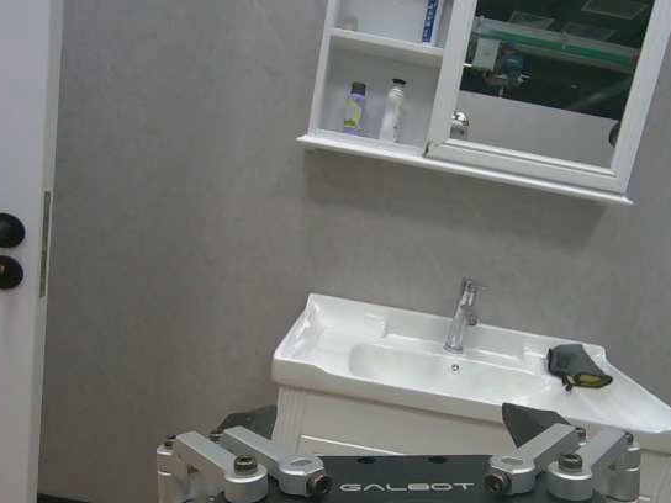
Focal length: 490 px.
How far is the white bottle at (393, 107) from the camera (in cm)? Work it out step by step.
Actual size ≈ 14.2 cm
Opposite edges: (387, 141), (399, 79)
Size in pixels = sqrt((399 - 387)^2 + (141 - 79)^2) = 63 px
Depth = focal length * actual size / size in pixels = 490 * 14.2 / 63 = 110.4 cm
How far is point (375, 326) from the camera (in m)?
1.267
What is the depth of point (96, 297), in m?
1.328
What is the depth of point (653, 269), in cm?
126.7
